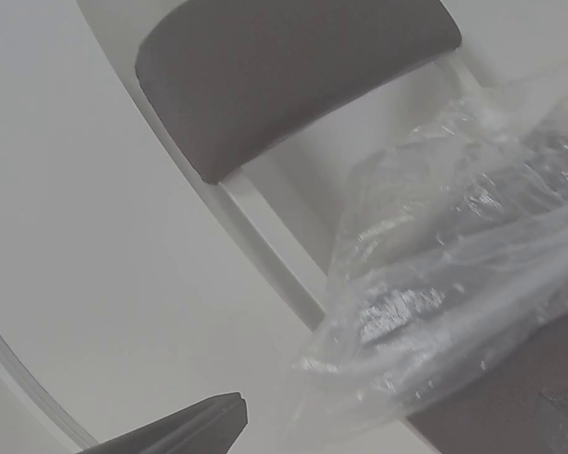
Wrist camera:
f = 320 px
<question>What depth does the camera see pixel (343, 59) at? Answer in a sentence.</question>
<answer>The distance between the lens and pixel (343, 59) is 0.323 m.</answer>
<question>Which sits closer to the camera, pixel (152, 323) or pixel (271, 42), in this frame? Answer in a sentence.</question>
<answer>In the depth comparison of pixel (152, 323) and pixel (271, 42), the closer one is pixel (271, 42).</answer>
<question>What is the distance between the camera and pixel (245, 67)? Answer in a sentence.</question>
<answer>Pixel (245, 67) lies at roughly 0.310 m from the camera.</answer>
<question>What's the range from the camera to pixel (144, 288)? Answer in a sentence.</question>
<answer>The distance from the camera to pixel (144, 288) is 0.396 m.</answer>
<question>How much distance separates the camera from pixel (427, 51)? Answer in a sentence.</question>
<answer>The camera is separated from pixel (427, 51) by 0.348 m.</answer>
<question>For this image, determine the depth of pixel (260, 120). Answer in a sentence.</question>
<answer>The depth at pixel (260, 120) is 0.310 m.</answer>
